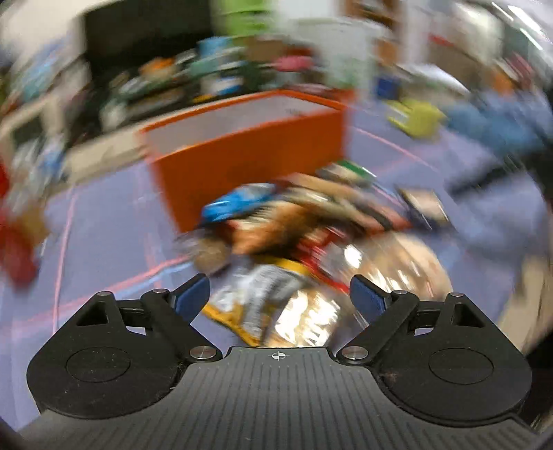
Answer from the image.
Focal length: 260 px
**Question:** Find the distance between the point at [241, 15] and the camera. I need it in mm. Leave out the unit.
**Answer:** 1478

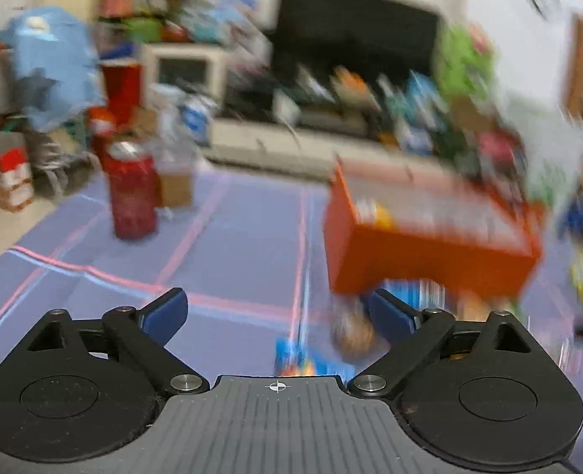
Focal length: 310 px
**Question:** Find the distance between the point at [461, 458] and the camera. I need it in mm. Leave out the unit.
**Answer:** 39

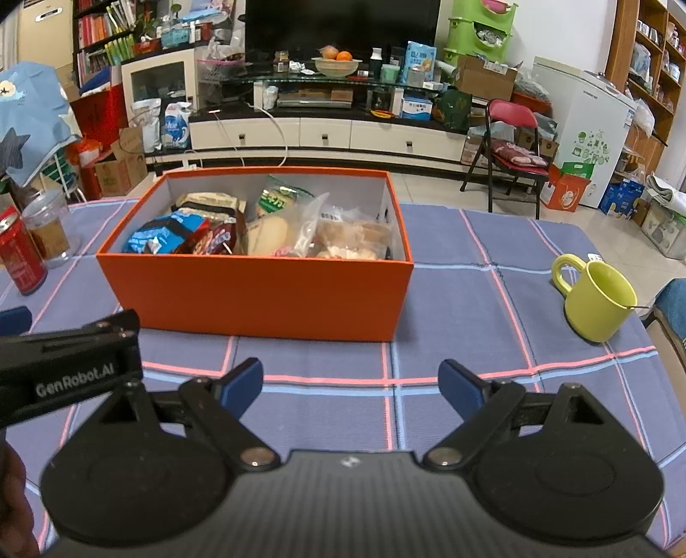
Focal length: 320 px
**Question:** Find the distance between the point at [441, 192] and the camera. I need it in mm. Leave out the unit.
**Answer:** 1448

